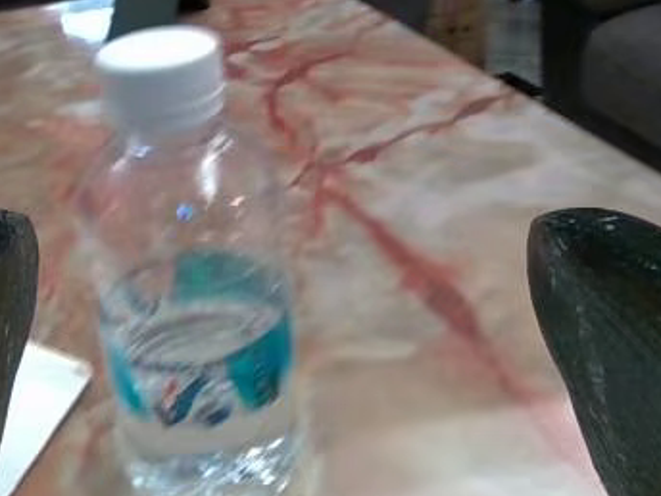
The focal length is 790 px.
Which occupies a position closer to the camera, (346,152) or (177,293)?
(177,293)

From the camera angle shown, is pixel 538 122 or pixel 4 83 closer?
pixel 538 122

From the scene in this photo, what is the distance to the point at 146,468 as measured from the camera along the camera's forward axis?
0.219 m

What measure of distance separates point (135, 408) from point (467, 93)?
35.6 centimetres

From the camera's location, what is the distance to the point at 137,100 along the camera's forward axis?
168mm

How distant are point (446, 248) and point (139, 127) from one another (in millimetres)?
200

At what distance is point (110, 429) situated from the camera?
0.857ft

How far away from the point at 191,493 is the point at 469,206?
0.688 ft

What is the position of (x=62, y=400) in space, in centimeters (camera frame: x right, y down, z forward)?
(-9.4, 5.4, 26.6)

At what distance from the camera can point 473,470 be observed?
24.4cm

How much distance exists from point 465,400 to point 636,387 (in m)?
0.190

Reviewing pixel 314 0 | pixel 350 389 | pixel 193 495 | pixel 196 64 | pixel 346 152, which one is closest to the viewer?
pixel 196 64

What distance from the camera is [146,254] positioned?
0.184 metres

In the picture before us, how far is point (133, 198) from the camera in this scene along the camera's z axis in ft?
0.587

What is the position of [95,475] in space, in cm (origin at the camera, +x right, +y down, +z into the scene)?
(-7.5, 7.2, 24.5)

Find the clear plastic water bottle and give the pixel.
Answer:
(185,273)

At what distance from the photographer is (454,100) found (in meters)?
0.494

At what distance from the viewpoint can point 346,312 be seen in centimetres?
31.2
